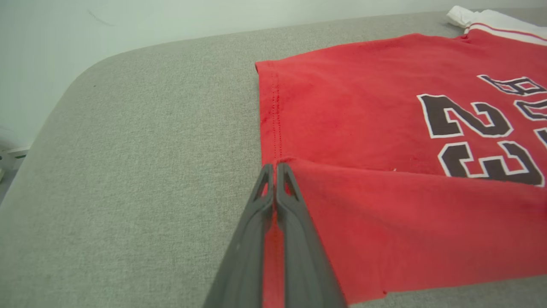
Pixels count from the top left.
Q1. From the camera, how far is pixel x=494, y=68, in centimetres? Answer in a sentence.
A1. Seen from the camera, pixel x=494, y=68 lies at a depth of 20.1 cm.

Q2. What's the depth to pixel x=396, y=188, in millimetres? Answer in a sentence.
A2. From where the picture was taken, pixel x=396, y=188 is about 123 mm away.

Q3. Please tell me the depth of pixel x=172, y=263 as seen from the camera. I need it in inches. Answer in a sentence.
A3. Relative to the camera, pixel x=172, y=263 sits at a depth of 5.8 in.

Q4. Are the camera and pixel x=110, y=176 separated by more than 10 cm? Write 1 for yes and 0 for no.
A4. 1

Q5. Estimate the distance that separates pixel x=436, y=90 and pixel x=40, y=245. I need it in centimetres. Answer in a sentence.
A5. A string stretched from pixel x=436, y=90 to pixel x=40, y=245 would measure 37.3 cm.

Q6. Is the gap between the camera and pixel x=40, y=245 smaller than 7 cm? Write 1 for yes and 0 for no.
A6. 0

